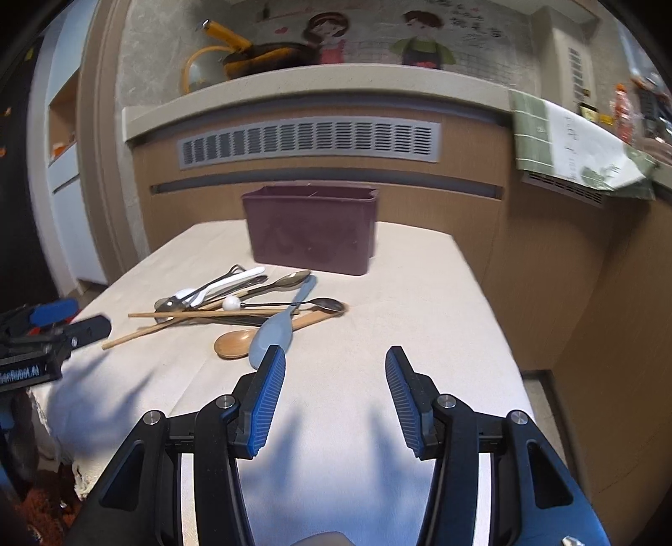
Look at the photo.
- spatial distance pixel (222, 311) to pixel (358, 288) (millimetres): 163
- pixel (529, 190) camera range (millimetres): 402
- camera-to-pixel (445, 97) distance (millimetres): 344
- estimated 3D distance, pixel (440, 242) to pixel (277, 503) (millimetres): 460
- depth order pixel (440, 242) vs pixel (358, 288) - farther: pixel (440, 242)
